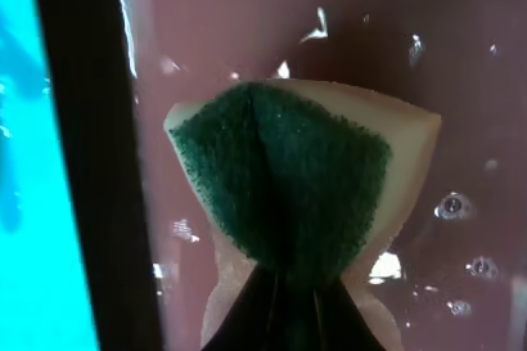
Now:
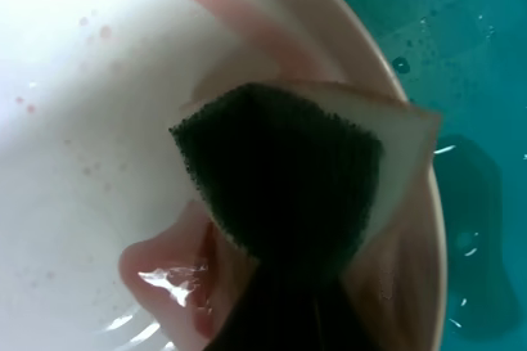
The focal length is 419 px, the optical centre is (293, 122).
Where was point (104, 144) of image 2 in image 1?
out of view
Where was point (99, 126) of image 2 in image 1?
out of view
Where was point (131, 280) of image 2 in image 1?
out of view
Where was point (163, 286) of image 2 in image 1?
out of view
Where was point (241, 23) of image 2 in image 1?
out of view
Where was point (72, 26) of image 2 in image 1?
out of view
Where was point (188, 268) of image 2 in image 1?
out of view
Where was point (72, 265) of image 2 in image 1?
out of view
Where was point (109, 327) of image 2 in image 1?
out of view
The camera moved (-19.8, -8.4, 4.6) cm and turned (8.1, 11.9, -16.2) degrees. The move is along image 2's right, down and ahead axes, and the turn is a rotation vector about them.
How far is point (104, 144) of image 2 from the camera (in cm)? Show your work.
Match in image 1: out of view, so can't triangulate
Depth by eye ~ 10.4 cm
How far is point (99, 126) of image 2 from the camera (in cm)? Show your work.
Match in image 1: out of view, so can't triangulate
Depth by eye ~ 10.4 cm
